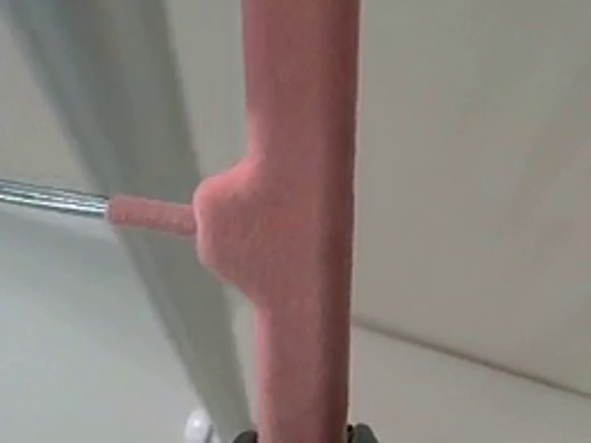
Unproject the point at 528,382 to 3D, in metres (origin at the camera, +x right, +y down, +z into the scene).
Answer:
(0.237, 0.164, 0.892)

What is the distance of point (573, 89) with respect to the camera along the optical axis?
444mm

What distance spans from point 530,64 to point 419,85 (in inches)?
2.83

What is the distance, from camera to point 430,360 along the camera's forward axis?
2.963ft

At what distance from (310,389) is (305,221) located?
2.3cm

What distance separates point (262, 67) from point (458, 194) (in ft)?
1.67

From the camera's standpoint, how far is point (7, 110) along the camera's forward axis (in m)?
0.79

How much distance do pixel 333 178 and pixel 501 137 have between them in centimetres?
42.7

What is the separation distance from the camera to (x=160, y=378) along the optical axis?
912 mm

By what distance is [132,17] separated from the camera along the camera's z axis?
0.11m

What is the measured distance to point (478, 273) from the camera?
0.70 meters

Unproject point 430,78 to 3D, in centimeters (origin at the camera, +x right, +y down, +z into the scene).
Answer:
(7.2, -7.4, 48.1)

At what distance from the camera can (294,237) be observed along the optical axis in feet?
0.34

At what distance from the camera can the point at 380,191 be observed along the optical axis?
62.9 cm

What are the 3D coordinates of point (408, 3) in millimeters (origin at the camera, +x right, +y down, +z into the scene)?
(53, -101, 434)

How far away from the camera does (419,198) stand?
2.034 ft
